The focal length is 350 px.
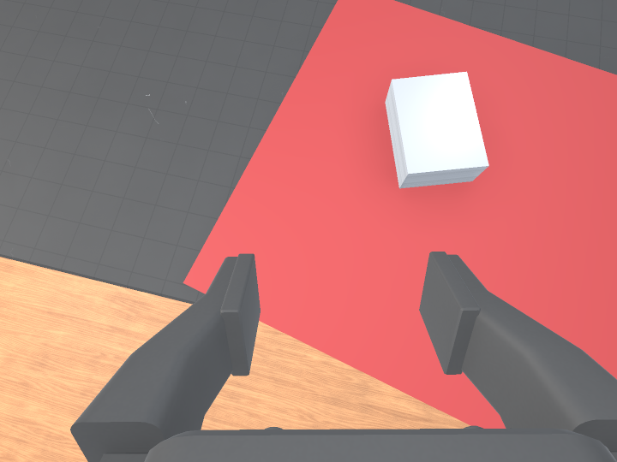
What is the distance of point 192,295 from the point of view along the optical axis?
24.2cm

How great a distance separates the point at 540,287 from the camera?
9.17 inches

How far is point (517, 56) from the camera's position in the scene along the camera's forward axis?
27.6 centimetres

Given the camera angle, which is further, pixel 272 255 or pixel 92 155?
pixel 92 155

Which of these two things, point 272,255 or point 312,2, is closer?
point 272,255

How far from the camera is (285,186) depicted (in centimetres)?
25.7

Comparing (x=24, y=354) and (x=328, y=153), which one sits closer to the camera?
(x=328, y=153)

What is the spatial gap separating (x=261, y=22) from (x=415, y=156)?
179mm

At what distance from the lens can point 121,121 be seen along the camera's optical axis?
0.910 feet

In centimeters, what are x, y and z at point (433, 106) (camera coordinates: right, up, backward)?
(8.5, 8.5, -23.9)

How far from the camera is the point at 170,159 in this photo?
0.27 meters

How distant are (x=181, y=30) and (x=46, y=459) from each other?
37.56 inches

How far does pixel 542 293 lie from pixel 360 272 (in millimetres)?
120

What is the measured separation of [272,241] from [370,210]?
73mm

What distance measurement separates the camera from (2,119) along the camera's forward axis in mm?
282

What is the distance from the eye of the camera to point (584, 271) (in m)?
0.23

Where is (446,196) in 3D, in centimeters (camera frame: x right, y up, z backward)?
(9.9, 2.5, -25.0)

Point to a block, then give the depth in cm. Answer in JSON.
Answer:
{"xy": [434, 130], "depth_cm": 23.4}
